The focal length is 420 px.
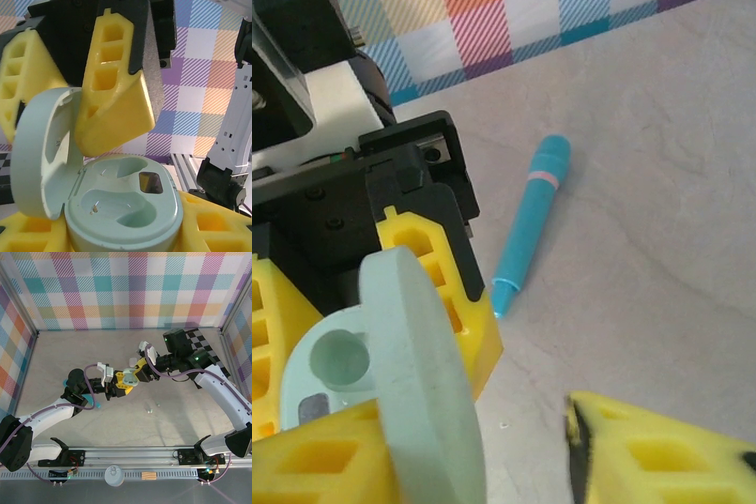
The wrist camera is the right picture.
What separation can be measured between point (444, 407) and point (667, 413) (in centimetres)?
35.2

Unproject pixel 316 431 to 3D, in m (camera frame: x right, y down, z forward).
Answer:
(-0.032, 0.031, 0.070)

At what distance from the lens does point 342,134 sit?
5.72 inches

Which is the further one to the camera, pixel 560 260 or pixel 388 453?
pixel 560 260

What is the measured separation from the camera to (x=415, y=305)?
0.078 m

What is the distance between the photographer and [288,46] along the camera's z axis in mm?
100

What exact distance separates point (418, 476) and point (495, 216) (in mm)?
456

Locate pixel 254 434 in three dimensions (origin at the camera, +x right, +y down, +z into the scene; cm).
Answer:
(-6.6, 4.8, 10.7)

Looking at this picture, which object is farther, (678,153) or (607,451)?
(678,153)

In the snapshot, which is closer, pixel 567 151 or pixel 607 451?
pixel 607 451

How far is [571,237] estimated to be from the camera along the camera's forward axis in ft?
1.578

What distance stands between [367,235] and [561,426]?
293 mm

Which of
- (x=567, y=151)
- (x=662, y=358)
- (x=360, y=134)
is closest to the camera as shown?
(x=360, y=134)

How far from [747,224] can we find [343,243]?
436 mm

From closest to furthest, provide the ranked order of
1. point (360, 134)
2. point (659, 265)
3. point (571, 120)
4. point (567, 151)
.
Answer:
point (360, 134) < point (659, 265) < point (567, 151) < point (571, 120)

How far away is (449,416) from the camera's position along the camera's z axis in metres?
0.072

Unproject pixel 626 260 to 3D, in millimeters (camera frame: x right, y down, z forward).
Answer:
(129, 9, 454)

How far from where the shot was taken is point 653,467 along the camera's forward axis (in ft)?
0.236

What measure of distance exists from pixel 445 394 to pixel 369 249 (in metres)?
0.099

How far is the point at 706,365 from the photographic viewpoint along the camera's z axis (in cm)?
38.5

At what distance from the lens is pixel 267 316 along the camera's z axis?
0.381 ft

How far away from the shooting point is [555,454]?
366 millimetres

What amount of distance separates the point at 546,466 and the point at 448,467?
1.099 ft
